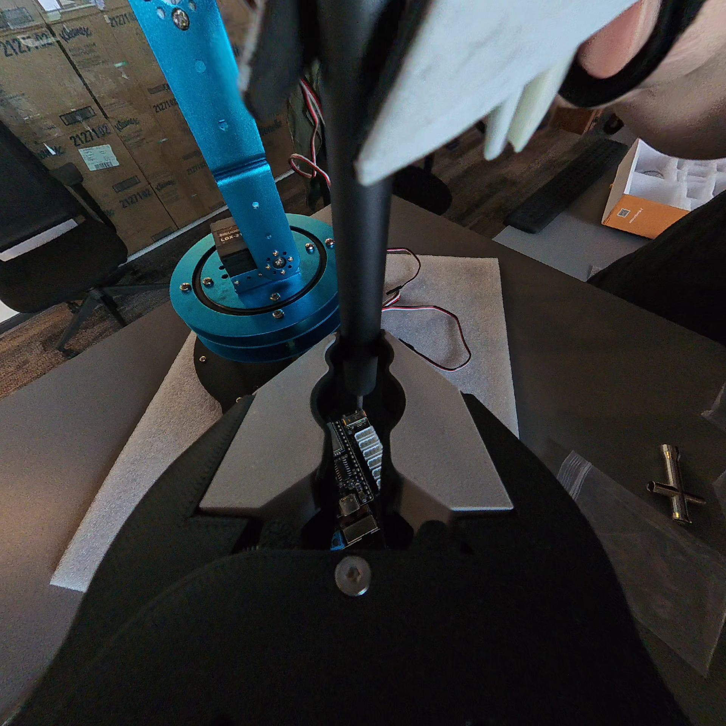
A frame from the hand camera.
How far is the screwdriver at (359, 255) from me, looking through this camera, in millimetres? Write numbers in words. eighty-seven millimetres
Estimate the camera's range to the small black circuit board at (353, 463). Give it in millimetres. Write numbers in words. one hundred seventy-five millimetres
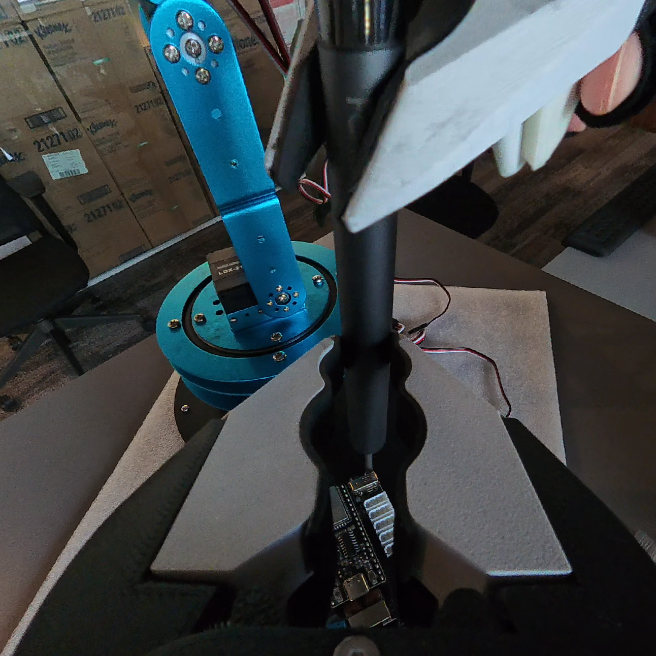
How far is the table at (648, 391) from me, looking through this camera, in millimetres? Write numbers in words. two hundred forty-seven millimetres
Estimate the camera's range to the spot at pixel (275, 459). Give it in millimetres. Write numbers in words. eighty-three millimetres
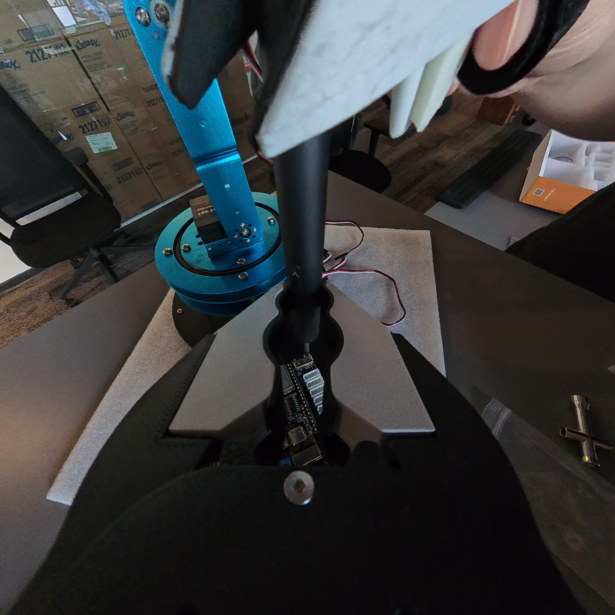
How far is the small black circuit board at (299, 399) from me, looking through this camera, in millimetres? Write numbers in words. one hundred seventy-four millimetres
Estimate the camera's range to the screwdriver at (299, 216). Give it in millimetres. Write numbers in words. eighty-five millimetres
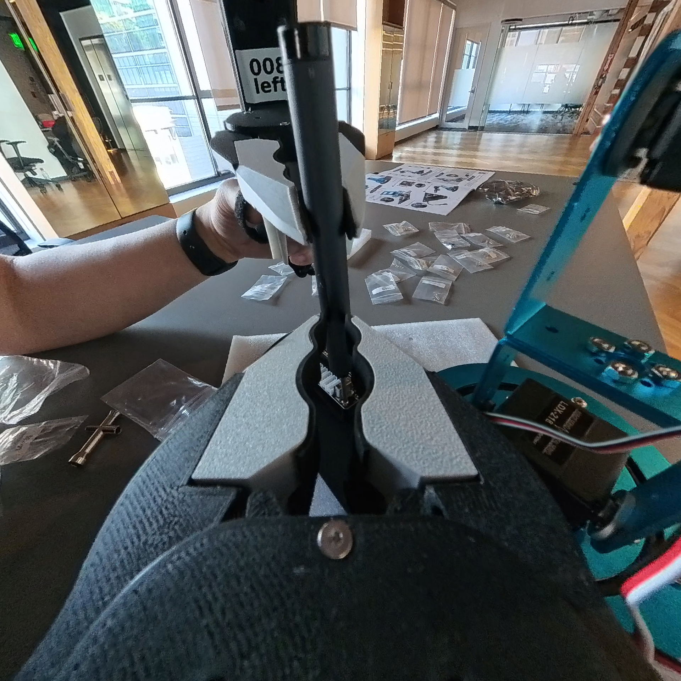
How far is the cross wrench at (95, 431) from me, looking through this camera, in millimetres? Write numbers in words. two hundred twenty-nine millimetres
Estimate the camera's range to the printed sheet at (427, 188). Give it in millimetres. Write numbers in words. seven hundred thirteen millimetres
